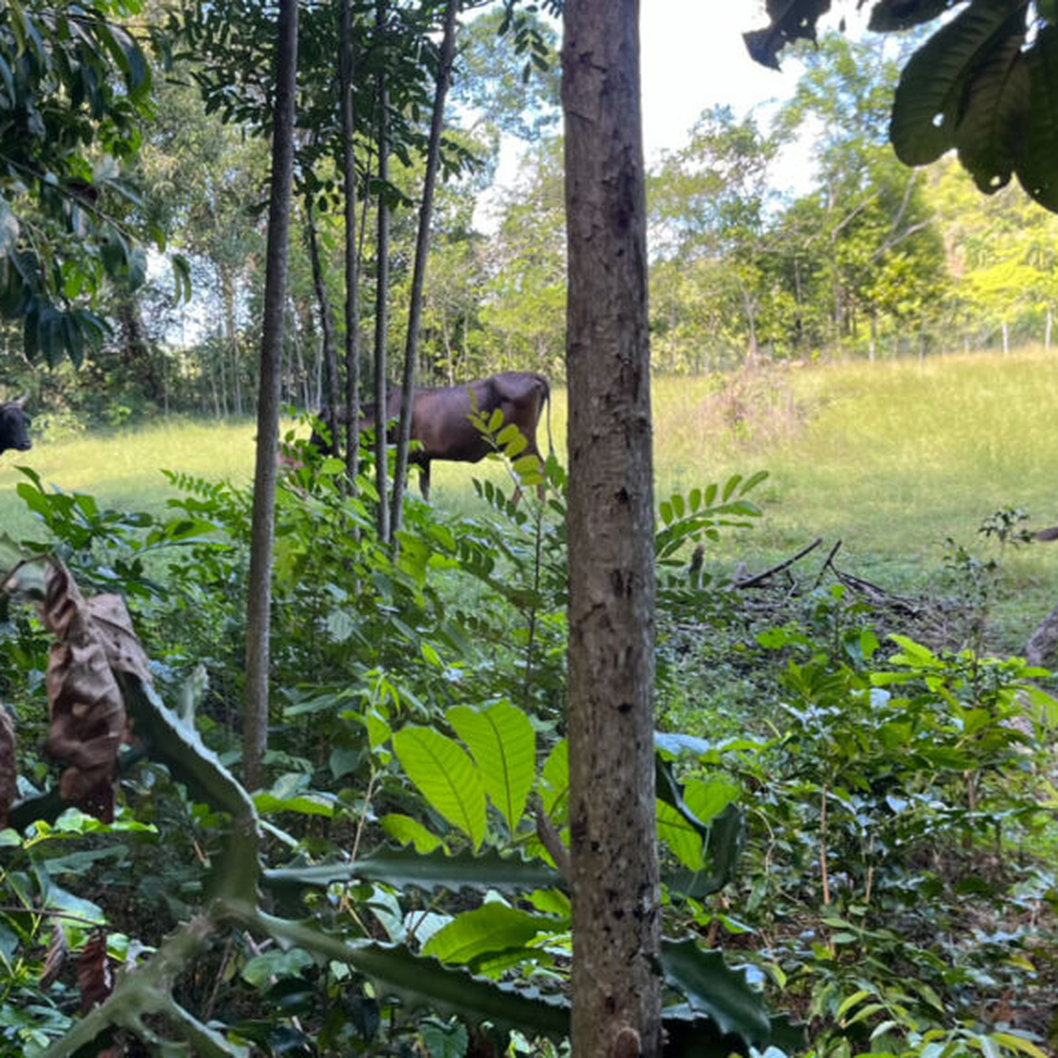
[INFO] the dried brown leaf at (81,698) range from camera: 1.3 m
